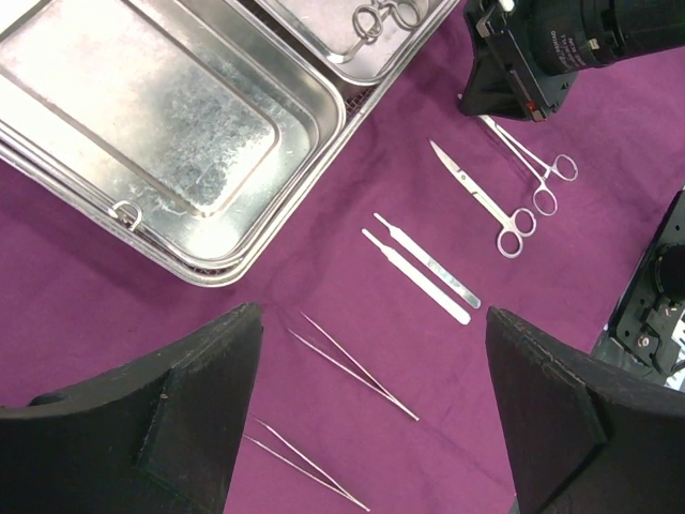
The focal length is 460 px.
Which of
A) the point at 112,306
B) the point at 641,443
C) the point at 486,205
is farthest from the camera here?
the point at 486,205

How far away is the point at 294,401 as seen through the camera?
1.141 feet

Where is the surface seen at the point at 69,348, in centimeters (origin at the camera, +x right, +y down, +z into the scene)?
(-17.6, 5.9, 31.2)

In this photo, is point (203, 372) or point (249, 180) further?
point (249, 180)

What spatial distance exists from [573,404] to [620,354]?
0.442 m

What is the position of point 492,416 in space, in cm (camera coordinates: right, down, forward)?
(13.3, 14.0, 39.6)

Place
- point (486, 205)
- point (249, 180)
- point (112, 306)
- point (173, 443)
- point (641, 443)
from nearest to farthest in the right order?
point (641, 443), point (173, 443), point (112, 306), point (249, 180), point (486, 205)

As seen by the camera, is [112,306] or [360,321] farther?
[360,321]

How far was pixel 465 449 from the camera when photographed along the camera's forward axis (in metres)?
0.386

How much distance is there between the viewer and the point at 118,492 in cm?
7.1

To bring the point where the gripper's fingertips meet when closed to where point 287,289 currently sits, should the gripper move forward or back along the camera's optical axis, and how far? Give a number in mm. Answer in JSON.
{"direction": "forward", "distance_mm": 206}

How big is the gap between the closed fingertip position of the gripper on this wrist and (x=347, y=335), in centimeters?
22.1

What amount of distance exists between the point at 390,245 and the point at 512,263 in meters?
0.123

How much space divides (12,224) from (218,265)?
5.35 inches

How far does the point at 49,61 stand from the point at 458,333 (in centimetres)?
36.2

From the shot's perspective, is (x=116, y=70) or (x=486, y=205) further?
(x=486, y=205)

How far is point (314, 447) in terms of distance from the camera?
13.70 inches

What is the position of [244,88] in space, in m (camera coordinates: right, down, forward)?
(-0.074, -0.128, 0.358)

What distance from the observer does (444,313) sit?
393mm

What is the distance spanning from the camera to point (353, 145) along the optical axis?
0.383 metres

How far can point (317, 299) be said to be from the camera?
1.184ft

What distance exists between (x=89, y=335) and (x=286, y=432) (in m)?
0.149

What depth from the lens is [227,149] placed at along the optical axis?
350 millimetres

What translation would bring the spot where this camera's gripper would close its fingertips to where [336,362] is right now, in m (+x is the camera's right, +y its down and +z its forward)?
(-0.014, 0.063, 0.210)

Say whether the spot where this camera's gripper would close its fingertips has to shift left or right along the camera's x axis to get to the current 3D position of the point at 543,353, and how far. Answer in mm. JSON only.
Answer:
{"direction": "right", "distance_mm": 34}

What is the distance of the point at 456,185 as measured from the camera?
40.8 centimetres

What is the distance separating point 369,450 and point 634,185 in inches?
15.21
